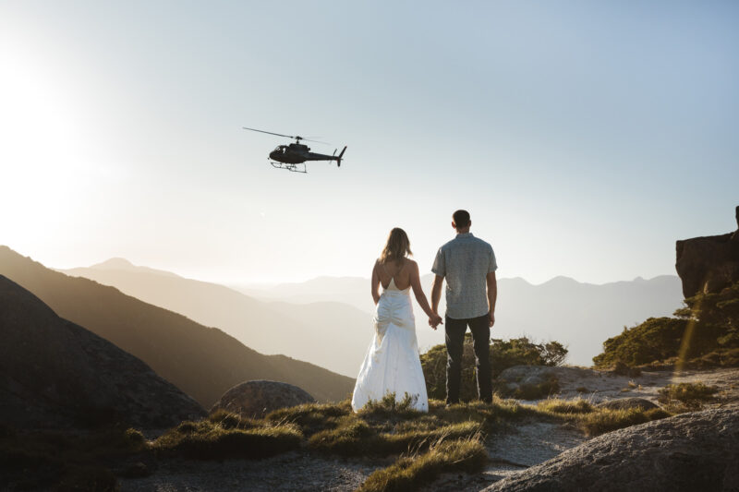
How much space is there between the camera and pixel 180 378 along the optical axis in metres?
50.1

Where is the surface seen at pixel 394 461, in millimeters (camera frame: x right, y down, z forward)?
(302, 2558, 4879)

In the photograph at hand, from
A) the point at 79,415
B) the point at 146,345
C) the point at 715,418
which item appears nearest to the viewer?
the point at 715,418

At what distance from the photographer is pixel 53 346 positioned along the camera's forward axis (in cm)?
795

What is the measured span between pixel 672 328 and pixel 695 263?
449cm

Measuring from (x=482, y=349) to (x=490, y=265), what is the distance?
1485 mm

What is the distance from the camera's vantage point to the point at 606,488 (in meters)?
2.41

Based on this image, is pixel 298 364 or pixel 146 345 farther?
pixel 298 364

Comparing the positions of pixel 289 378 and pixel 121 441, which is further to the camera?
pixel 289 378

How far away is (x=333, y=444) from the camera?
17.4ft

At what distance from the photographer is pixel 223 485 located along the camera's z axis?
4312 millimetres

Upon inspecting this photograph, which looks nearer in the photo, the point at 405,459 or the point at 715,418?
the point at 715,418

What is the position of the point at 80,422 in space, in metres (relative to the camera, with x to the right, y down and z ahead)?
(-5.14, 3.14, 7.31)

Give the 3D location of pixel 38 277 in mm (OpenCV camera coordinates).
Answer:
(-40162, 3809, 49781)

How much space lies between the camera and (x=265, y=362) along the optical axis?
211 feet

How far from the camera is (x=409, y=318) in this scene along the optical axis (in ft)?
25.5

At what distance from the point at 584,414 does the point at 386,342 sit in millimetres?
3500

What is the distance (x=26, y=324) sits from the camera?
782 cm

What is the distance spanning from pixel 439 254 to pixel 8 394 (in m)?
7.72

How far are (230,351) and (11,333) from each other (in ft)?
188

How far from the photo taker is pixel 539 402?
802cm

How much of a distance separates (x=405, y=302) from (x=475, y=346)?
1468 mm

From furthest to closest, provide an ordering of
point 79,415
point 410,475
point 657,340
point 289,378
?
1. point 289,378
2. point 657,340
3. point 79,415
4. point 410,475
